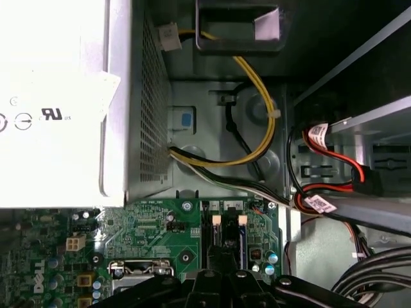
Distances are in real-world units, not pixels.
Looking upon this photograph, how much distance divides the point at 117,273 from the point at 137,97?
0.561 feet

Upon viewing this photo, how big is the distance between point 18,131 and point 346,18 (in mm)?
163

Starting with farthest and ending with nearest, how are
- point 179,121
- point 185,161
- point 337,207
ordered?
1. point 179,121
2. point 185,161
3. point 337,207

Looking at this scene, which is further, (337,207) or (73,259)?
(73,259)

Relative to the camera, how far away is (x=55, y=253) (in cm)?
21.0

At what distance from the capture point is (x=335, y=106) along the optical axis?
0.536ft

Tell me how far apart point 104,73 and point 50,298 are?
0.214 meters

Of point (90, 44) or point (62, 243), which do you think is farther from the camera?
point (62, 243)

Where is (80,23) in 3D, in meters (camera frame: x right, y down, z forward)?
(-0.040, -0.044, 0.082)

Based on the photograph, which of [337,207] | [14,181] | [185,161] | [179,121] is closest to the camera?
[14,181]

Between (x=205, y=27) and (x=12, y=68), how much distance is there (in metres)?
0.066

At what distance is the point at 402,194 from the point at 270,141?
0.158 meters

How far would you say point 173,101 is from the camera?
23.6cm

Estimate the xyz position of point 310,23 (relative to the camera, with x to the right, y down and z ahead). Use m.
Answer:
(0.061, -0.077, 0.144)

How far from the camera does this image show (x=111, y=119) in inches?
3.12

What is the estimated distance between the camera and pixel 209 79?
23.7cm

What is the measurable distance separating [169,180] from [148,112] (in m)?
0.093

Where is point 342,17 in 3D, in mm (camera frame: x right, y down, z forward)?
(75, -76, 137)

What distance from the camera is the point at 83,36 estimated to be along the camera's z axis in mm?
81

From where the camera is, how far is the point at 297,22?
14.2cm

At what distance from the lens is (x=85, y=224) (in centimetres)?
21.3

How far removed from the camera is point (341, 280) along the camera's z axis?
0.564 feet
